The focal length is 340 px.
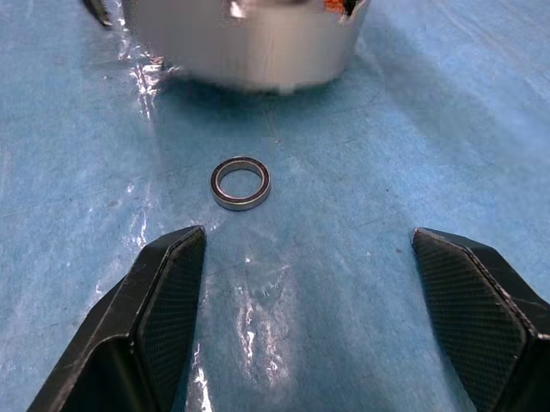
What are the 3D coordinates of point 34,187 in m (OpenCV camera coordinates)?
(-0.081, -0.008, 0.114)

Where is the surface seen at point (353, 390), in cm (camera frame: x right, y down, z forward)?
(2.0, 4.5, 8.4)

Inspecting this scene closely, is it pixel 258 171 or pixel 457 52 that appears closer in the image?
pixel 258 171

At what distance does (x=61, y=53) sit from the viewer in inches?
6.09

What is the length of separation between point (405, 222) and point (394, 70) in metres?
0.086

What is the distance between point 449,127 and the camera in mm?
138

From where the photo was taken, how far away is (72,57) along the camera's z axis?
153 millimetres

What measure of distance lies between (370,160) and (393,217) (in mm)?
25

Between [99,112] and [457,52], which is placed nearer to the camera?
[99,112]

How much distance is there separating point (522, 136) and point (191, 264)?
0.138 m

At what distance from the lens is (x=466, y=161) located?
0.128m

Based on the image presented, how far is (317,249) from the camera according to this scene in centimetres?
10.6

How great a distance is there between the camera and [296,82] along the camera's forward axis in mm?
121

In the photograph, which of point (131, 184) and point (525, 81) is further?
point (525, 81)

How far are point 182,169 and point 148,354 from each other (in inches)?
2.82

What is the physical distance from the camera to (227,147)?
126mm

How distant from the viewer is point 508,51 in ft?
0.567

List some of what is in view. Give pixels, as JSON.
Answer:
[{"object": "small metal ring", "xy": [241, 182]}]
